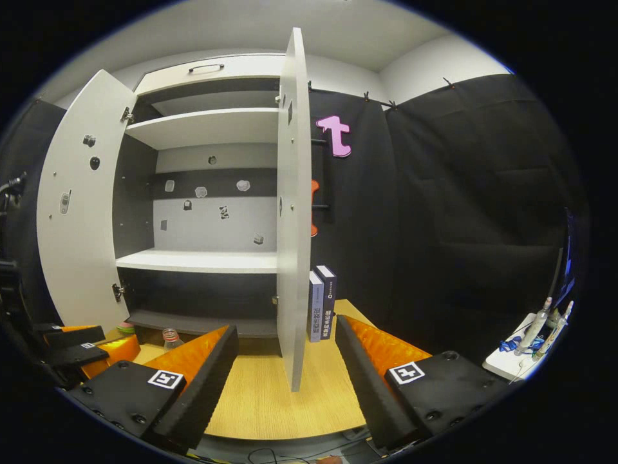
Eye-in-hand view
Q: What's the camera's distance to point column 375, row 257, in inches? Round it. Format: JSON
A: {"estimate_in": 43}
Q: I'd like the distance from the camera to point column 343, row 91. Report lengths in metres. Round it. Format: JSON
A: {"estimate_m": 1.01}
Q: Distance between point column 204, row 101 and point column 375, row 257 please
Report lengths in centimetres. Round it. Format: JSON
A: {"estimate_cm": 115}
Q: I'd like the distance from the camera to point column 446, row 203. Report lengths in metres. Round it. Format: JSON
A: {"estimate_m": 0.85}
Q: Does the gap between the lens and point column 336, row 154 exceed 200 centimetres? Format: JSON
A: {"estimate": false}
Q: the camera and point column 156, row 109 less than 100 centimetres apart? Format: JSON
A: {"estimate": true}
